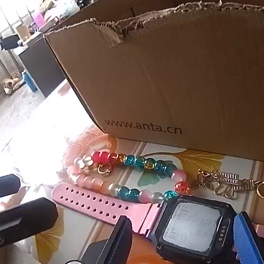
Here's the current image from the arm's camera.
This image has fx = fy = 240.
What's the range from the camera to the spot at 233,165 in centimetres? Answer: 16.4 centimeters
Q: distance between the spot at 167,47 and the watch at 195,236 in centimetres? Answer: 10.1 centimeters
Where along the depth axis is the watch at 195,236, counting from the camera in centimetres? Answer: 11.3 centimeters
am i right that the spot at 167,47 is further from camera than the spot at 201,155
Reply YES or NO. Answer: NO
